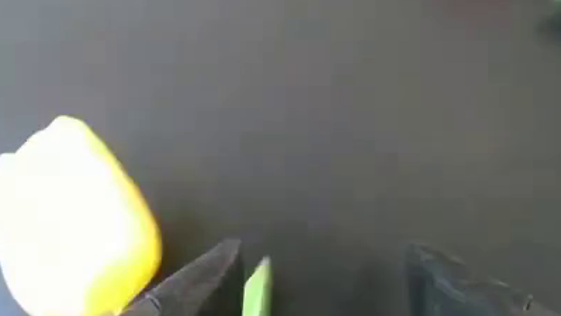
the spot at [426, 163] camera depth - 13 cm
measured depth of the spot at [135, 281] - 10 cm
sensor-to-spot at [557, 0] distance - 14 cm
